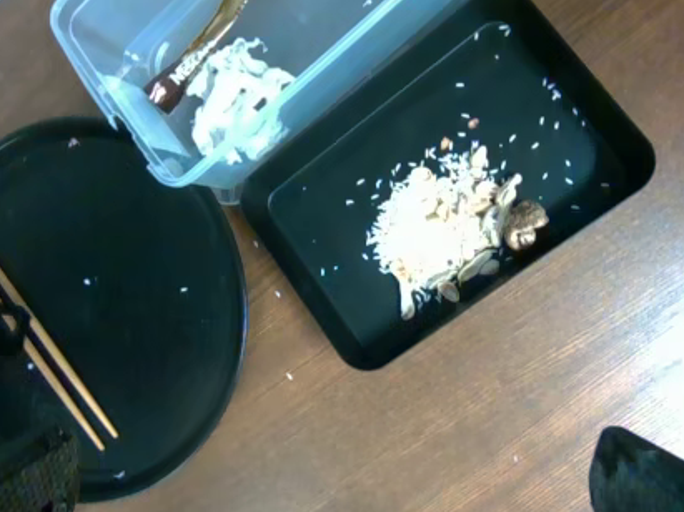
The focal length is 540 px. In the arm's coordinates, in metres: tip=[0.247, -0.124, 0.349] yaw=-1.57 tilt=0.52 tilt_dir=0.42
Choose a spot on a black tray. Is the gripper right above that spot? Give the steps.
Black tray: pixel (478, 70)
Going straight down, the gripper lands at: (435, 316)
Gap right in the picture ≈ 0.036 m
Gap up in the picture ≈ 0.199 m
Picture right, in the arm's axes = (cos(yaw), sin(yaw)) = (cos(-1.57), sin(-1.57)) = (0.001, -1.000)
Picture up, in the arm's axes = (-sin(yaw), cos(yaw)) = (1.000, 0.001)
Move = gap right * picture right + gap up * picture up = 0.036 * (0.001, -1.000) + 0.199 * (1.000, 0.001) = (0.199, -0.036) m
Target = tip + move = (0.247, -0.124) + (0.199, -0.036) = (0.446, -0.160) m
Length of the move = sqrt(0.199^2 + (-0.036)^2) = 0.202 m
Lined up (within 0.02 m)? 0.202 >= 0.02, so no
